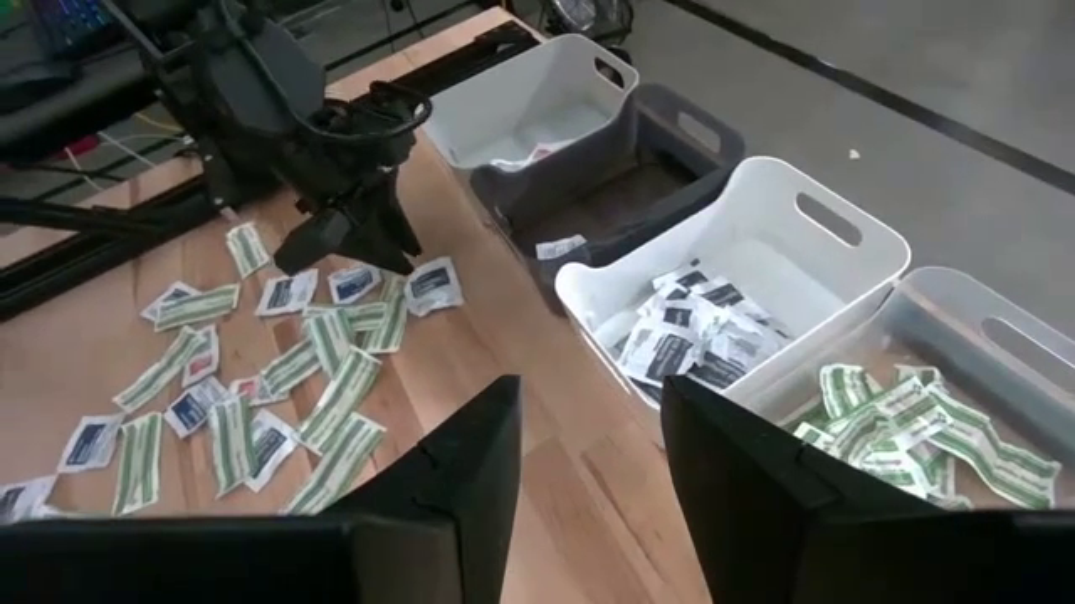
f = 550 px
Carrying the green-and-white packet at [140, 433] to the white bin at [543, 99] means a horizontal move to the right in the frame.
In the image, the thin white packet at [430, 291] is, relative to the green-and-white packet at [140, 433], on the right.
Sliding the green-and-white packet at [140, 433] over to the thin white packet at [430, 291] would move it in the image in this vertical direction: up.
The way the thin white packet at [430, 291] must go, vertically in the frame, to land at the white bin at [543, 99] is up.
